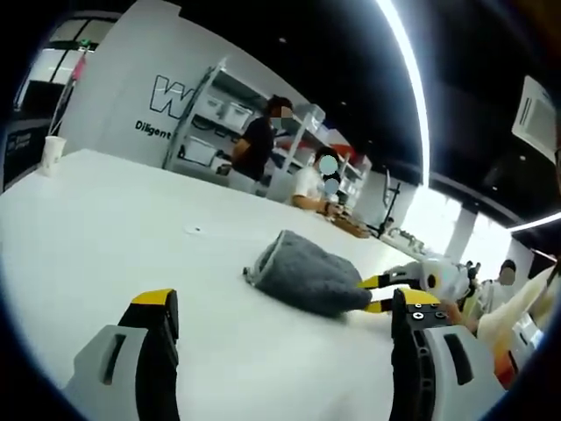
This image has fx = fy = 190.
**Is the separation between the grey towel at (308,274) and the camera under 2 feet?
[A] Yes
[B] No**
A

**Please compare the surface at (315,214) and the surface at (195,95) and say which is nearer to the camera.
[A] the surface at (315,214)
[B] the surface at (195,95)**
A

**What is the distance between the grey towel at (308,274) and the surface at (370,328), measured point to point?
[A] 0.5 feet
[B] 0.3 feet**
A

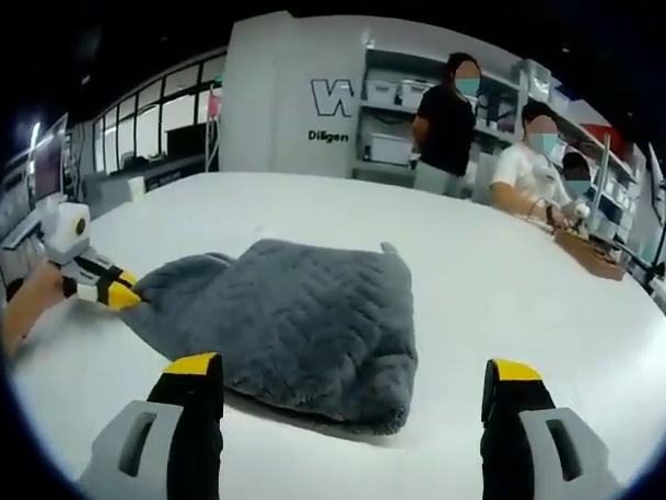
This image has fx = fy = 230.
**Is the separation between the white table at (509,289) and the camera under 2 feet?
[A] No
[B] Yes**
B

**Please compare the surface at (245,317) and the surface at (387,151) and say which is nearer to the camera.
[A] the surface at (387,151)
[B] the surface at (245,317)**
B

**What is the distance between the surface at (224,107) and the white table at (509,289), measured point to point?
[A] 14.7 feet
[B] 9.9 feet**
B

